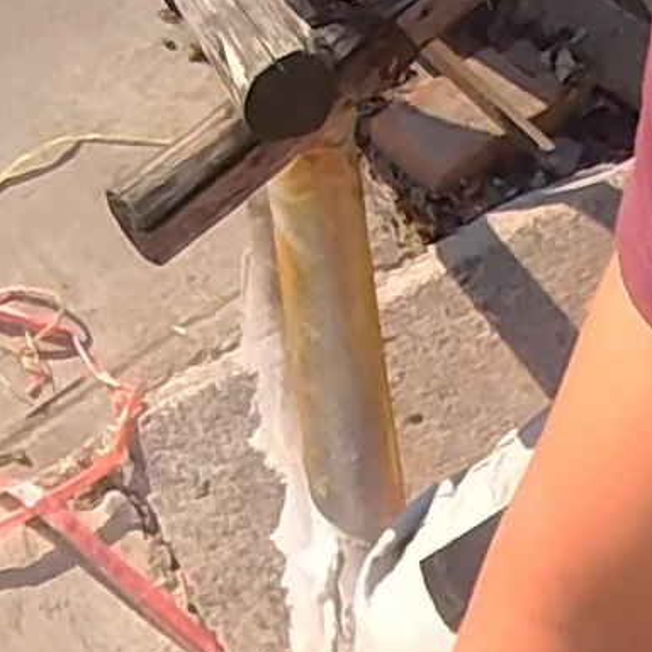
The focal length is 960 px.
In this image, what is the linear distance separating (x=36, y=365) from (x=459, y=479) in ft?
1.746

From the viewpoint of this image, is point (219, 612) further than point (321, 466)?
Yes

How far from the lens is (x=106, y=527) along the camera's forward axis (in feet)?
2.480

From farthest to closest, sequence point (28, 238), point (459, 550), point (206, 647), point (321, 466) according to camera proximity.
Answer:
1. point (28, 238)
2. point (206, 647)
3. point (321, 466)
4. point (459, 550)

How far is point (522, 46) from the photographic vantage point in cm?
104.3

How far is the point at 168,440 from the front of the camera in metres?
0.779

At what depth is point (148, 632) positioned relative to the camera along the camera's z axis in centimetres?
71.7

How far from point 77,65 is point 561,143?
556mm

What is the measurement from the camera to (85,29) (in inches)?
44.47

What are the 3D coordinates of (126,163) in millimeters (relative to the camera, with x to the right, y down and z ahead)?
(-214, -174, 1015)

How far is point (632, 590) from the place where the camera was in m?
0.301

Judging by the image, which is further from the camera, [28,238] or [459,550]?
[28,238]

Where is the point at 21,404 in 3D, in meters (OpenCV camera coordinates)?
(-0.270, 0.067, 0.876)

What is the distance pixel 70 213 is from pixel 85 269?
8.4 centimetres

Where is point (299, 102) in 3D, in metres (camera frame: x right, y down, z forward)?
(-0.012, -0.103, 0.434)

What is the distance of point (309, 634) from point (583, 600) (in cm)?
31.4

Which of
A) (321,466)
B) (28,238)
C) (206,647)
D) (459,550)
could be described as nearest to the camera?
(459,550)

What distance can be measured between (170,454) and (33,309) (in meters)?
0.243

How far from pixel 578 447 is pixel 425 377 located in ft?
1.572

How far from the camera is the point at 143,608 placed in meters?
0.724

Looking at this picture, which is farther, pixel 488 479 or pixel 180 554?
pixel 180 554

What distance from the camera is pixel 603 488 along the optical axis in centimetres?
30.2

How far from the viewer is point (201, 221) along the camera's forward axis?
1.549ft
